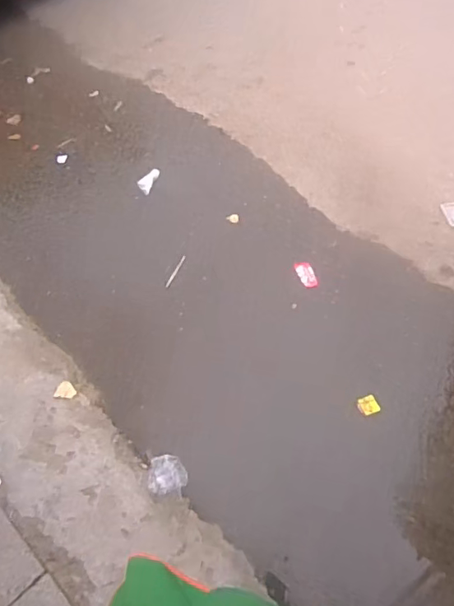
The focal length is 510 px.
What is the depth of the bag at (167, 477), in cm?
161.1
